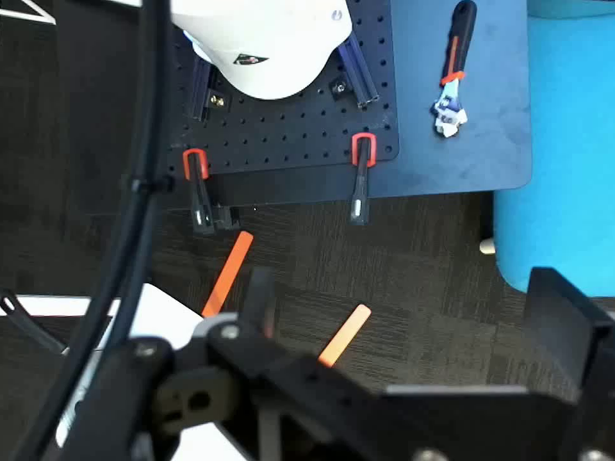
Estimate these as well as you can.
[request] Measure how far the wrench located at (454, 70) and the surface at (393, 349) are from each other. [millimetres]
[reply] 1188 millimeters
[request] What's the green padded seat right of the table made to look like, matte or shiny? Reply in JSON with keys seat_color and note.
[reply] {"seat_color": "blue", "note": "the padded seat on the right is bright blue, not green; finish looks mostly matte"}
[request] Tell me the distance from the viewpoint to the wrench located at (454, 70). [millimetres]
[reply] 503 millimeters
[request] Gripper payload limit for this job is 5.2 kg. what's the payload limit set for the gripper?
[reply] The gripper payload limit is 5.2 kg.
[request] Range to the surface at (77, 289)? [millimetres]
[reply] 1758 millimeters
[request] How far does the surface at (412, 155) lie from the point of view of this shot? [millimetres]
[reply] 534 millimeters
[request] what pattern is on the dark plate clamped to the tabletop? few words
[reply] Regular grid of small holes
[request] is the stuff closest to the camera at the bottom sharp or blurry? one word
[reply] Blurry
